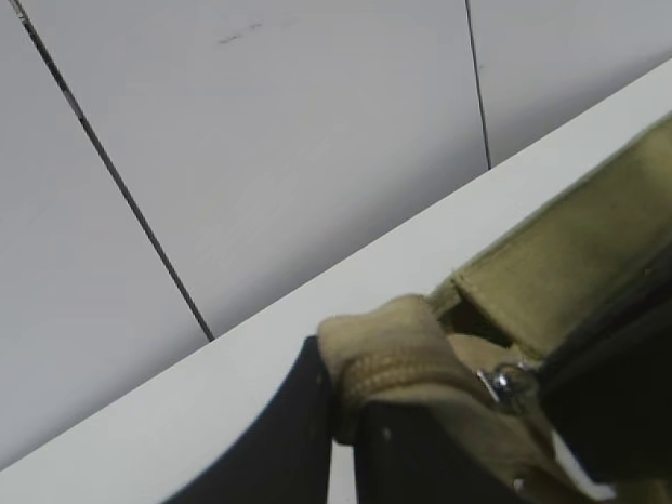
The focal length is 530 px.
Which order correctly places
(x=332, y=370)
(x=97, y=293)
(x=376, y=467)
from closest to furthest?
1. (x=376, y=467)
2. (x=332, y=370)
3. (x=97, y=293)

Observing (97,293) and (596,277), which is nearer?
(596,277)

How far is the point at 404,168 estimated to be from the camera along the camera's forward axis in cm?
59.8

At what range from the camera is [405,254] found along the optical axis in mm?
531

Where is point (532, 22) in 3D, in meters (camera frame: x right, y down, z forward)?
(0.225, -0.263, 0.605)

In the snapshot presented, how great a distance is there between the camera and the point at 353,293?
50.7cm

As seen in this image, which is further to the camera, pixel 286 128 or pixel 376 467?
pixel 286 128

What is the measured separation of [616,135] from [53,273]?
59.6 centimetres

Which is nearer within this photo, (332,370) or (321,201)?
(332,370)

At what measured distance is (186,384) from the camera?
46.6cm

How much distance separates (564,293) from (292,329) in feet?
1.141

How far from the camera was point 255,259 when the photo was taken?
54.4 centimetres

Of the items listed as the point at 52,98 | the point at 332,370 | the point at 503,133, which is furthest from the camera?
the point at 503,133

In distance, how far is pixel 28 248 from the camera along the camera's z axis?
0.424 m

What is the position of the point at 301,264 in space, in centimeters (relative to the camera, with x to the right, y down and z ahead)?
(-3.8, 1.4, 57.8)

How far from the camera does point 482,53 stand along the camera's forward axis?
0.587m

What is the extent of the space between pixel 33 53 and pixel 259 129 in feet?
0.603

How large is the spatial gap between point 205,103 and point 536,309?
1.201ft

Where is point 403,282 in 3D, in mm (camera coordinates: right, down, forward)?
(63, 29, 498)

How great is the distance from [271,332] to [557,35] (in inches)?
19.16

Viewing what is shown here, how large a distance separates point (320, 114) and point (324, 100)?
0.54 inches

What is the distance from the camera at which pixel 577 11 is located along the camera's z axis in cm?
63.1

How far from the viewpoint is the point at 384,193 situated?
59.7 cm
